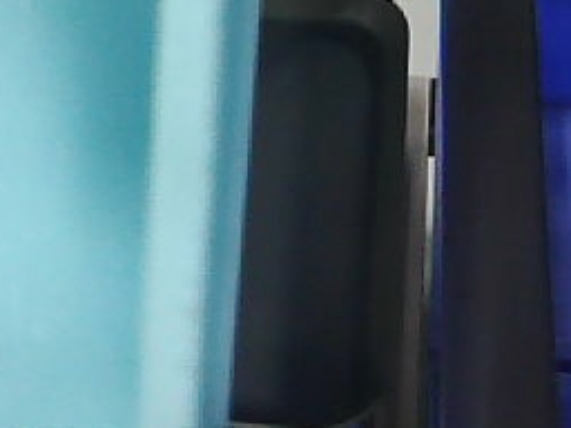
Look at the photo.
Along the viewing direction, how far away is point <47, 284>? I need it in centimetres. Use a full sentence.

In this image, the depth of point <47, 284> is roughly 19.3cm.

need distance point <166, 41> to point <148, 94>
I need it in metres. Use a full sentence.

The direct distance between point <166, 41> and point <148, 94> works out to 0.102m.

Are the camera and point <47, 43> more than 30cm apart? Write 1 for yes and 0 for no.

0

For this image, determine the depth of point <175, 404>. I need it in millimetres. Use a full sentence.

Measured from the camera, point <175, 404> is 97mm away.

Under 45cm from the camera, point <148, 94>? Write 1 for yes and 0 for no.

1

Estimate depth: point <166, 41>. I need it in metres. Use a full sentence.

The estimated depth of point <166, 41> from the camera is 0.101m.

